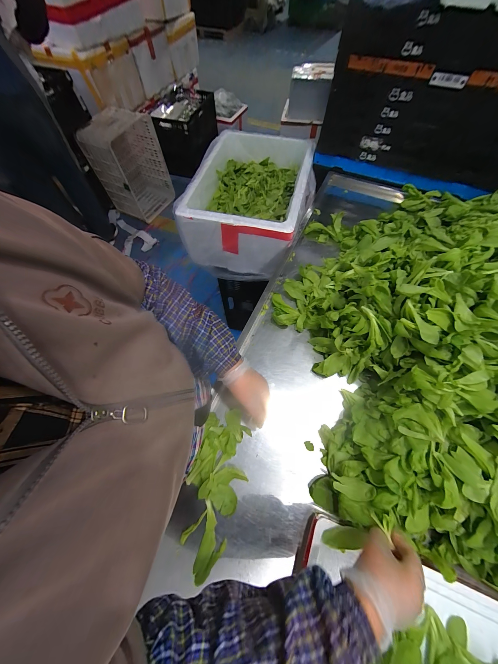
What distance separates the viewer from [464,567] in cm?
37.7

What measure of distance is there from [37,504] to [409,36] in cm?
109.8

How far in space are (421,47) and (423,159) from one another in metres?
0.25

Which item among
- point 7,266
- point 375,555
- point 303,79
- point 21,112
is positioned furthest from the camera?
point 303,79

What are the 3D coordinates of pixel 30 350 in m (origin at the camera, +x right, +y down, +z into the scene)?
(-0.139, 0.012, 0.140)

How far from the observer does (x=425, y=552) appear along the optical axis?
0.38 meters

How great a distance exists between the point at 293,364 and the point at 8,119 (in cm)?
184.8

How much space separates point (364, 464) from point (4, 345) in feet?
1.70

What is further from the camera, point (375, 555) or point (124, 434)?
point (375, 555)

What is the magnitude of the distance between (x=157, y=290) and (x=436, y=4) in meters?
0.93

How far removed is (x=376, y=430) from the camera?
0.42m

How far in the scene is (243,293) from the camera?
1.09 metres

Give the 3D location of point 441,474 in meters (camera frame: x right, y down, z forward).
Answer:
(0.308, 0.227, 0.352)

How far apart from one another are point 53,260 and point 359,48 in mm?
986

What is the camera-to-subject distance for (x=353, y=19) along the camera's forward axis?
23.22 inches

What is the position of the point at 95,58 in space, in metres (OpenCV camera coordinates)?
(-1.192, -2.133, 1.717)

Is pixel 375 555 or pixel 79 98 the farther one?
pixel 79 98

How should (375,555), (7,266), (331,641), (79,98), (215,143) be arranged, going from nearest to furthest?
(7,266), (331,641), (375,555), (215,143), (79,98)

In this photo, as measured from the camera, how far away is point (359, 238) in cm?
66.7

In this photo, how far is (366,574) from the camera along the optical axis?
27.3cm

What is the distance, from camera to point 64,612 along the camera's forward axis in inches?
5.35

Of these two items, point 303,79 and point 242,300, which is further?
point 303,79

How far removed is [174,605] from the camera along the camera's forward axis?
0.24 meters
